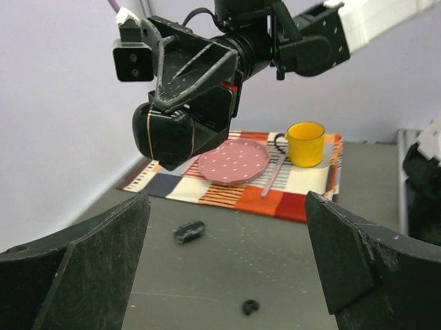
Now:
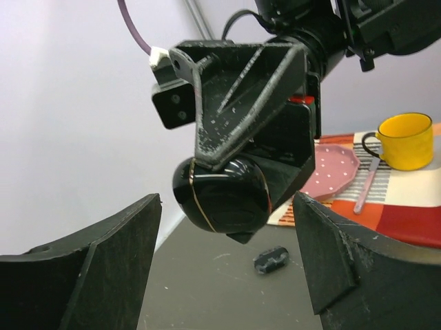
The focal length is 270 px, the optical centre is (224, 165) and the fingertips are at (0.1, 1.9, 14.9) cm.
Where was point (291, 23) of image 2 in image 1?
[236, 29]
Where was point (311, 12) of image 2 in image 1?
[252, 26]
